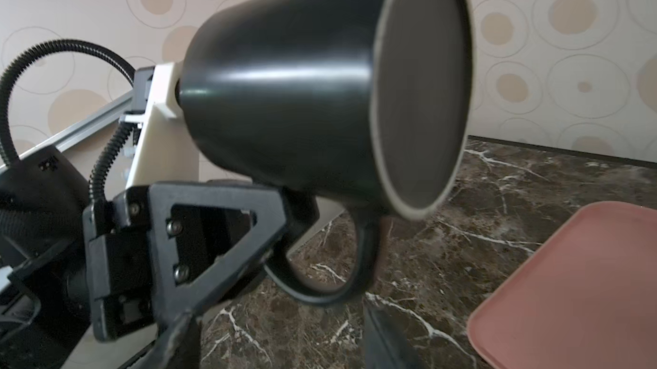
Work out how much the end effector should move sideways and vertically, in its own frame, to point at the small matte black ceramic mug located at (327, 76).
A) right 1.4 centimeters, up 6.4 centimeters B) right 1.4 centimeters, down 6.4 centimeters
A
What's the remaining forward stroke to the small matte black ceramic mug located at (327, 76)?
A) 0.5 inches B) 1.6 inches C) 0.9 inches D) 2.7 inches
C
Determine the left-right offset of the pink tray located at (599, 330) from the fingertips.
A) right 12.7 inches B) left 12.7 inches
A
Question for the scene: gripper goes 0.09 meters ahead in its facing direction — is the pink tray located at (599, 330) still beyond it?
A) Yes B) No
A
